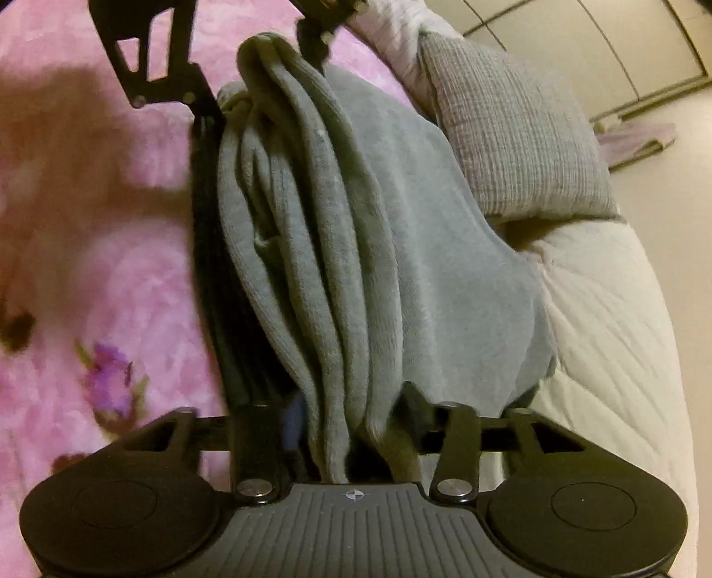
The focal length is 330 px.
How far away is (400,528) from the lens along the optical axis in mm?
46

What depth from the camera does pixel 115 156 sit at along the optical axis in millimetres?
206

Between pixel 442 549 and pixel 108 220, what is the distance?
0.849ft

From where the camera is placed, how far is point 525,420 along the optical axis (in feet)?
0.252

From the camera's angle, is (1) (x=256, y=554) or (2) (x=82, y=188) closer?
(1) (x=256, y=554)

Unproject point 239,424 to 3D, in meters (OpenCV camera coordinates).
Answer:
(-0.029, 0.033, 0.075)

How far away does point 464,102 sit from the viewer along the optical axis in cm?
52.6

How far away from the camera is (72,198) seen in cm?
17.4

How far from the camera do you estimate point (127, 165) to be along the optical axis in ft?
0.696

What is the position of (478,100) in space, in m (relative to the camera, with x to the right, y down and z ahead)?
(0.223, -0.349, 0.523)

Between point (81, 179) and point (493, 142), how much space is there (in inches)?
22.72

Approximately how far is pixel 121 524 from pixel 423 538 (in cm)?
5.2

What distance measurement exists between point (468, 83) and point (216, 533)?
0.682m

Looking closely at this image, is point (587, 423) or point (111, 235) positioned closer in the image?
point (111, 235)

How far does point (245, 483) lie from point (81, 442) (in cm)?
17.1

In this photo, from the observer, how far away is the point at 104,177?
19.5cm

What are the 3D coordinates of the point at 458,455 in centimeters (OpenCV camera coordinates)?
(2.2, 3.5, 6.4)

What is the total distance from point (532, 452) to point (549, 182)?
0.580m

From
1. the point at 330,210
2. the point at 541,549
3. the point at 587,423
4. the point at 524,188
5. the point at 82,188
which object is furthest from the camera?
the point at 524,188

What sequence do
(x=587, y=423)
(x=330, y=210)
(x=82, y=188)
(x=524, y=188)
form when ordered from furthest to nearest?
(x=524, y=188), (x=587, y=423), (x=82, y=188), (x=330, y=210)

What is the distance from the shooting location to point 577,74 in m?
1.432

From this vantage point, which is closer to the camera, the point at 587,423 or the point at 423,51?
the point at 587,423

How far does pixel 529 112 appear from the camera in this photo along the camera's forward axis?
0.516m
